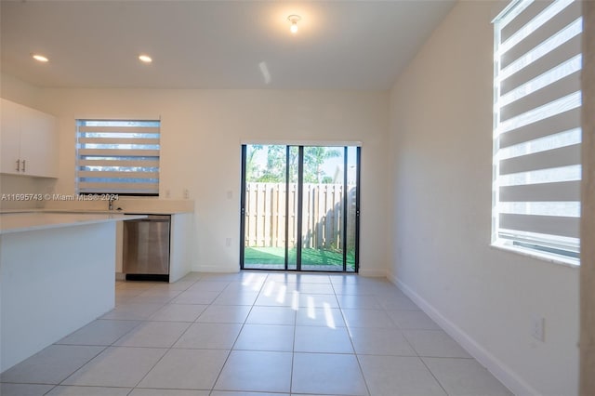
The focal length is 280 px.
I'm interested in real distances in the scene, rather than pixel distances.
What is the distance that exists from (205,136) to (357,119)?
226 cm

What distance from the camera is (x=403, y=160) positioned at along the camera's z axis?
138 inches

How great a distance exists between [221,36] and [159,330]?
8.97 ft

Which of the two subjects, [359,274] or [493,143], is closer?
[493,143]

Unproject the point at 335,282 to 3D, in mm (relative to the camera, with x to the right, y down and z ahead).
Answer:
(501, 1120, 3746)

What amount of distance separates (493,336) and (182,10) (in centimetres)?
337

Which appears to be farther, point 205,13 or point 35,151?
point 35,151

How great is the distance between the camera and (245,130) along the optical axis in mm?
4176

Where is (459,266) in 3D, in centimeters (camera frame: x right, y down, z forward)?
(123, 52, 214)

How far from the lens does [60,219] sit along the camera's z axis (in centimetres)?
187

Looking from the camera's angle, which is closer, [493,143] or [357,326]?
[493,143]

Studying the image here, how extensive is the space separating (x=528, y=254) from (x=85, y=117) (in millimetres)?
5321

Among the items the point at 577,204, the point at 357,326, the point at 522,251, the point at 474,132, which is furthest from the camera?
the point at 357,326

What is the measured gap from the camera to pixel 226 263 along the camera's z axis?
163 inches

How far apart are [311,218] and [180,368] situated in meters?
2.84

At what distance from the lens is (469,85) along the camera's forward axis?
206cm

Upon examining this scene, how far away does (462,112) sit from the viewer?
2.13 meters

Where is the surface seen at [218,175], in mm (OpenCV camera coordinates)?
(-1163, -337, 4164)

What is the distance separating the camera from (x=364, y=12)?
95.1 inches

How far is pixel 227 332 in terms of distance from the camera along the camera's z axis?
220cm

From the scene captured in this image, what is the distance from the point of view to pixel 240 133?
418cm

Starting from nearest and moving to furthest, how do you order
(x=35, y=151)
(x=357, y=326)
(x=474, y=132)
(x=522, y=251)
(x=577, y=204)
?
(x=577, y=204) → (x=522, y=251) → (x=474, y=132) → (x=357, y=326) → (x=35, y=151)

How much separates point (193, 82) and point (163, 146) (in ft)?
3.38
